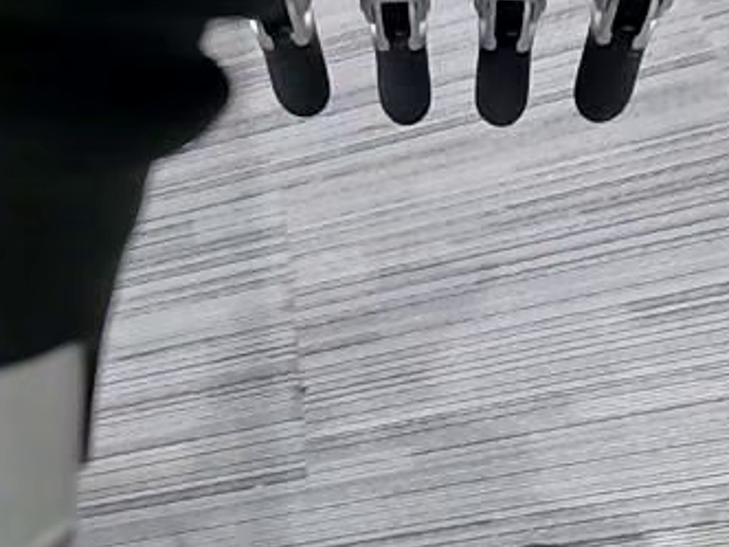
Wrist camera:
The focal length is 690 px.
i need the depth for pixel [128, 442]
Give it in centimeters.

69.0 cm.

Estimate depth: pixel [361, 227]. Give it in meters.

0.655 m.

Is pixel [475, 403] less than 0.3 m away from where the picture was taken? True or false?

False.

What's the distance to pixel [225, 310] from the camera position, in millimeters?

688 mm.

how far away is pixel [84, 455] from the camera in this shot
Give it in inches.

3.3 in.

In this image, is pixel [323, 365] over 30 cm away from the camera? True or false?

True.

